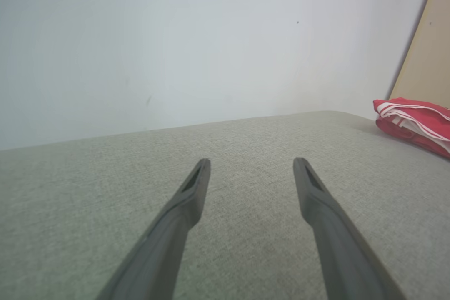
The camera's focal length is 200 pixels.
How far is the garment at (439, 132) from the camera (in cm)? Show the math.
Actual size ≈ 6.2 cm
Opposite edges: (433, 152), (448, 109)
Apparent size = √((448 − 433)² + (152 − 109)²) = 46 px
Depth = focal length × actual size / apparent size = 200 × 6.2 / 46 = 27.0 cm
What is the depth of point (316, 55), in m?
0.630
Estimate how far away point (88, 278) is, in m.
0.083
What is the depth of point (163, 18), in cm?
34.7
